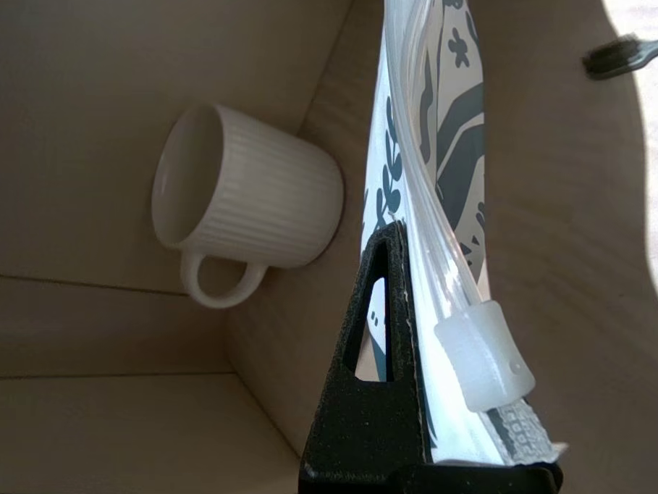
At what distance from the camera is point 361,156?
0.322 m

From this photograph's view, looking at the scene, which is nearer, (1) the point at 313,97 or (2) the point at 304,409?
(2) the point at 304,409

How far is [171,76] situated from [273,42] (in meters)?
0.076

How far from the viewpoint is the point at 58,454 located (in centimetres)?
25.6

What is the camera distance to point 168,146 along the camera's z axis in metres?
0.318

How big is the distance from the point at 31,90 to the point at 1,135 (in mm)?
30

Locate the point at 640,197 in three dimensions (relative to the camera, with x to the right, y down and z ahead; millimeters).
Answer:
(133, -21, 191)

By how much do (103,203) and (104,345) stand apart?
0.101m

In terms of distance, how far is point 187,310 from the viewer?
0.392 metres

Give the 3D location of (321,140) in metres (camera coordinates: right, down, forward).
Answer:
(-0.005, -0.079, 0.356)

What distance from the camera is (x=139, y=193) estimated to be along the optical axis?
1.101 ft

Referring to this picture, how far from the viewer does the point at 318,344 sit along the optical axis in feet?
1.057

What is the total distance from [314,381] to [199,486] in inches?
3.63

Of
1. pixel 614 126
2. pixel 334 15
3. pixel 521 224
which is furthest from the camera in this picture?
pixel 334 15

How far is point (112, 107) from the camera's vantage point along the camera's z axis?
1.002ft

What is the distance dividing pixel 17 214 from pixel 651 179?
0.344 meters

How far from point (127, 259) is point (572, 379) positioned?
11.73 inches

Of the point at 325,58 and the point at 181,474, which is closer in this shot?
the point at 181,474

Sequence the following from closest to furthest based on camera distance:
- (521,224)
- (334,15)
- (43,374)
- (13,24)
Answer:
(521,224) → (13,24) → (43,374) → (334,15)

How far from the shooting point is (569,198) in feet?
0.698

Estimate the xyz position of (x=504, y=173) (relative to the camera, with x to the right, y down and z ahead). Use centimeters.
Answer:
(9.2, -3.8, 23.9)

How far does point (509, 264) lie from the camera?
0.230m

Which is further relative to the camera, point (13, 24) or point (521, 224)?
point (13, 24)
